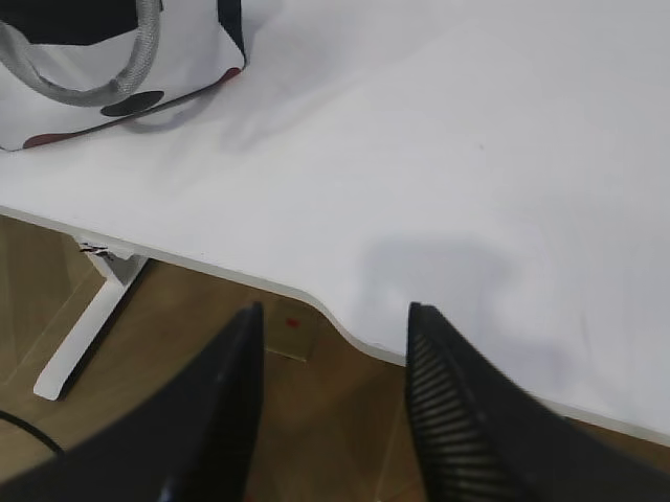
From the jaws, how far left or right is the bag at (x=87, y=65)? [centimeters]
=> It comes to 17.7 centimeters to the left.
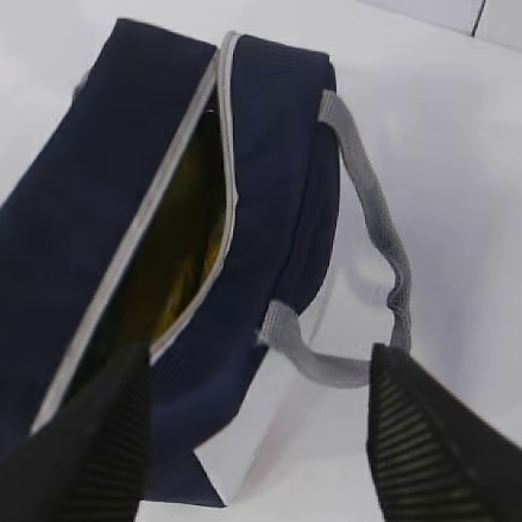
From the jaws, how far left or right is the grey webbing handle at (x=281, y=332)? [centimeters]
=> It comes to 1.2 centimeters to the right.
